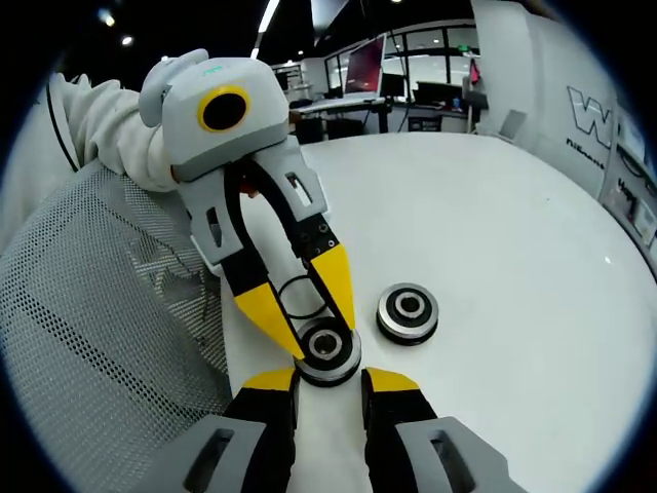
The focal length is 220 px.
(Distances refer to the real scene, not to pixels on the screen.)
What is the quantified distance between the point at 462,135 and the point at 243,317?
2.557 ft

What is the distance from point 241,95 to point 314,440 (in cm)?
19.2

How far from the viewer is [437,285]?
164mm

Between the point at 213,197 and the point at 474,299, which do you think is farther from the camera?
the point at 474,299

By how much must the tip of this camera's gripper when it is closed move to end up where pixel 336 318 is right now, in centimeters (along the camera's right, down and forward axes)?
(-0.1, -2.4, 0.9)

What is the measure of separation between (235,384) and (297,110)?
2.114 feet

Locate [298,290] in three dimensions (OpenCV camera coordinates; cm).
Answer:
(-2.8, 2.5, 17.7)

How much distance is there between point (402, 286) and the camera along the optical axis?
0.489 ft

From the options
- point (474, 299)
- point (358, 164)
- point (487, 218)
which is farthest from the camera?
point (358, 164)

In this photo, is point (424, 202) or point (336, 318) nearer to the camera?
point (336, 318)

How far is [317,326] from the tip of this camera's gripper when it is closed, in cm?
2.5

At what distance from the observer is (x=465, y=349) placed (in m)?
0.12

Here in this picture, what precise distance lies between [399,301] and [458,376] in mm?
68

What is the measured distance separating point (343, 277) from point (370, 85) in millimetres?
635

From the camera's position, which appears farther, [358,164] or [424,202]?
[358,164]

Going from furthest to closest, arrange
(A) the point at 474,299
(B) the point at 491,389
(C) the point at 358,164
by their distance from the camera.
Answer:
1. (C) the point at 358,164
2. (A) the point at 474,299
3. (B) the point at 491,389

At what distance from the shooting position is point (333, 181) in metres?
0.31

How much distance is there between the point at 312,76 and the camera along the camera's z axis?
8.264 ft

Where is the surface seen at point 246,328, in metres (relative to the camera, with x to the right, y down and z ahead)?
(-0.067, 0.054, 0.157)

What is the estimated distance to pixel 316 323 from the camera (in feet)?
0.44

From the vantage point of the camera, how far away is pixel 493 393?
0.309 ft

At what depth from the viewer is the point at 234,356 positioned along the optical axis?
0.14 metres

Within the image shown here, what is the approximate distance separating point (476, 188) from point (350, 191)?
20.2 centimetres

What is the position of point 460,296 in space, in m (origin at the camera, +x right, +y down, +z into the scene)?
(0.104, 0.030, 0.153)

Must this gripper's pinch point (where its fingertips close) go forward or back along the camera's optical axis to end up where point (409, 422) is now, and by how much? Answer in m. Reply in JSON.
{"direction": "back", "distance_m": 0.075}

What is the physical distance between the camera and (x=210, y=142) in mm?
89

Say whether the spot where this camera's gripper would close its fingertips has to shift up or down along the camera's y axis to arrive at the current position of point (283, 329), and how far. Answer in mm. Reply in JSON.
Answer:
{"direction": "up", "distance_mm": 25}
